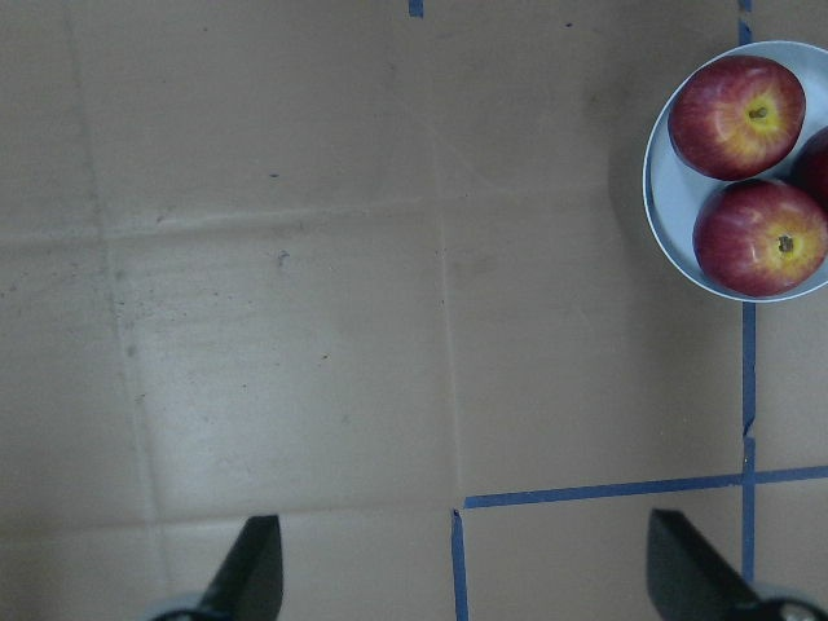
Are my finger tips less than 200 mm off from the darker apple @ 738,115?
no
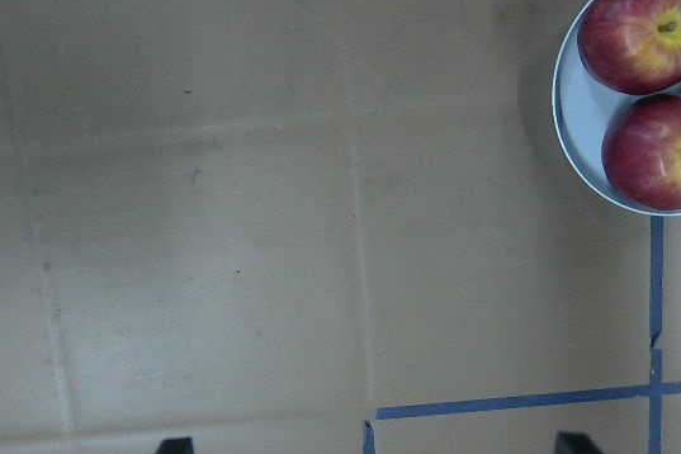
Are my finger tips less than 620 mm off from the darker apple @ 647,27?
yes
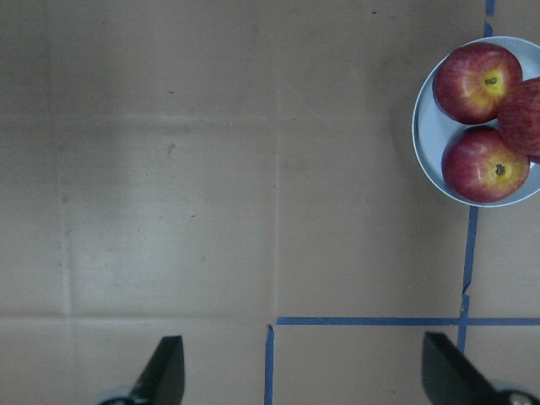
Are my finger tips less than 800 mm off from the darker apple @ 478,73?
yes
